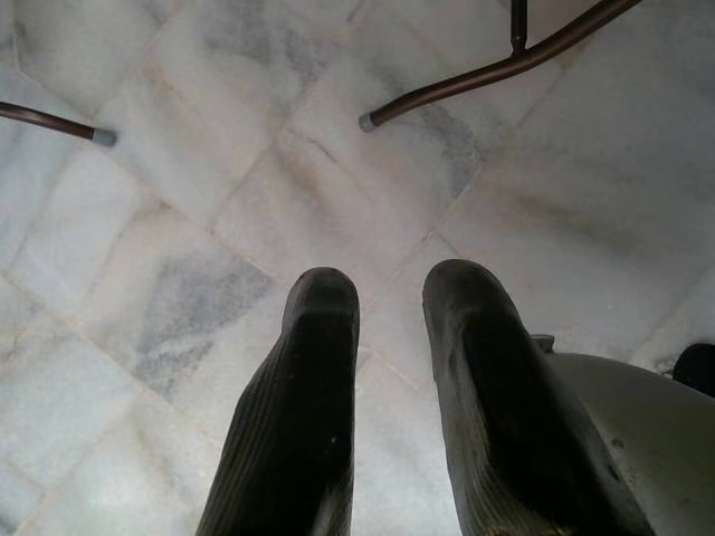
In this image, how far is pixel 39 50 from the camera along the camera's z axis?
779mm

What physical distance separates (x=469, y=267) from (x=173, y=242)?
2.250 feet

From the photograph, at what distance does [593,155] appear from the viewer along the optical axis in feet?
2.095

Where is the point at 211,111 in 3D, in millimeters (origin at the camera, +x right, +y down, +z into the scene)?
(-228, -247, 718)

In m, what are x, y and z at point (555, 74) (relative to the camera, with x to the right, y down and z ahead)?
(0.284, -0.278, 0.649)

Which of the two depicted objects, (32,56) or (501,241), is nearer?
(501,241)

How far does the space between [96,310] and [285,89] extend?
0.453 m

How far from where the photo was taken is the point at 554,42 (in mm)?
474

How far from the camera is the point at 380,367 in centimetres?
64.8

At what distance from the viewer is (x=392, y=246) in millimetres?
660

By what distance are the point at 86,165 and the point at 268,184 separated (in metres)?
0.312

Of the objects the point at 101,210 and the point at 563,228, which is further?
the point at 101,210

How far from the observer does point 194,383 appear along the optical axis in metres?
0.684

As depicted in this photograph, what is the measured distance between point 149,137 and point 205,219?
16.8 cm

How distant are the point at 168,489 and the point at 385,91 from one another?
0.676 meters

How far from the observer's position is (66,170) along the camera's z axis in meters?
0.750

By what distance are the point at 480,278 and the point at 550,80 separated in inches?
26.41

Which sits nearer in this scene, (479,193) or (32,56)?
(479,193)

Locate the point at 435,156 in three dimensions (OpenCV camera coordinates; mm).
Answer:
(113, -162, 666)

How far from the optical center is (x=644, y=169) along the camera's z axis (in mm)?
628

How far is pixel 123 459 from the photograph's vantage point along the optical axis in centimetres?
69.4
